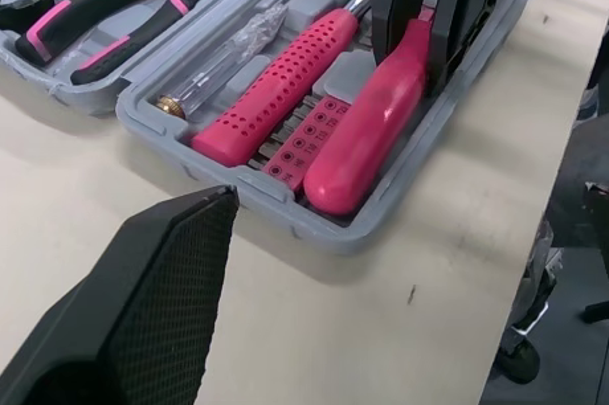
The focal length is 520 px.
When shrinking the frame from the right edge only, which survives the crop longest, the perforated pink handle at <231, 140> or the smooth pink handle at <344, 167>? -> The perforated pink handle.
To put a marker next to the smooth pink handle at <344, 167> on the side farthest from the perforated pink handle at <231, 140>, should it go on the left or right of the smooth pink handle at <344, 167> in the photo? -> Right.
